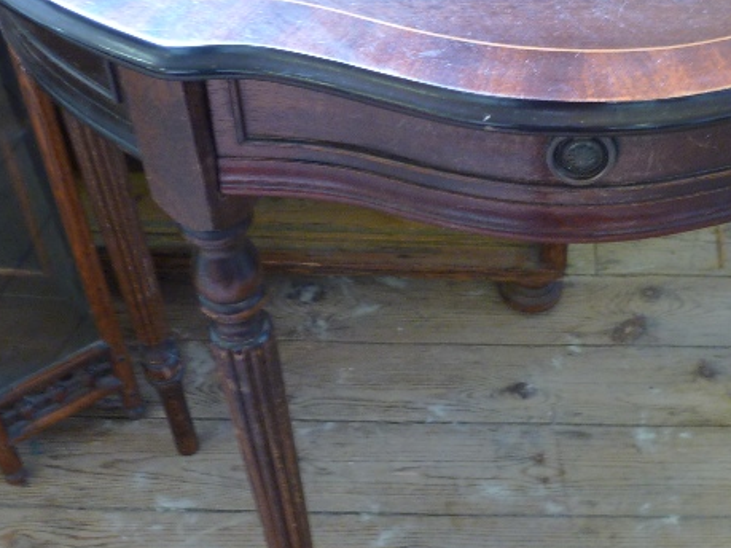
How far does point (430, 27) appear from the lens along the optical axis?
751 mm

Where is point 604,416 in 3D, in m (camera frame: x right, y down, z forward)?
(0.33, 0.20, 1.59)

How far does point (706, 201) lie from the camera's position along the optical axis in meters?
0.79

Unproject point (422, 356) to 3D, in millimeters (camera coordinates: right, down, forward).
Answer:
(85, 119, 1698)

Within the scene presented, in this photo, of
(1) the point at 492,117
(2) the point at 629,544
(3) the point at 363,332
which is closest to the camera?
(1) the point at 492,117

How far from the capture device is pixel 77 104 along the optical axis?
938mm

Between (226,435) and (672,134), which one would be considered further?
(226,435)

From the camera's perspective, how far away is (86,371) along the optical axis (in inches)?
62.1

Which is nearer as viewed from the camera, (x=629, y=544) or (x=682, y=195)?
(x=682, y=195)

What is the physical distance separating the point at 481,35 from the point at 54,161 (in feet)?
2.44

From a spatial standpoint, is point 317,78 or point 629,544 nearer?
point 317,78

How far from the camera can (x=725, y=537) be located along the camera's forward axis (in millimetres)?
1427

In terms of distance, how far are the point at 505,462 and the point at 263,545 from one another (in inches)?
12.8

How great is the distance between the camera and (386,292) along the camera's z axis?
180cm

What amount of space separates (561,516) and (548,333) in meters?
0.33

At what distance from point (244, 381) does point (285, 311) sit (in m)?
0.80

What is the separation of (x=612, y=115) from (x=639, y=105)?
0.06ft

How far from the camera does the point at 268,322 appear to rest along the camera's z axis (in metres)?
0.97

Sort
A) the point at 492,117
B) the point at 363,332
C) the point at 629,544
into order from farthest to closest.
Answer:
the point at 363,332, the point at 629,544, the point at 492,117

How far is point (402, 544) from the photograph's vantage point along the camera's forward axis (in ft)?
4.81

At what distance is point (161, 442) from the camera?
1.63m

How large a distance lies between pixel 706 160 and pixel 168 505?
984 millimetres

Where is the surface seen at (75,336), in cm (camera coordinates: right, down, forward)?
(-37, 8, 156)
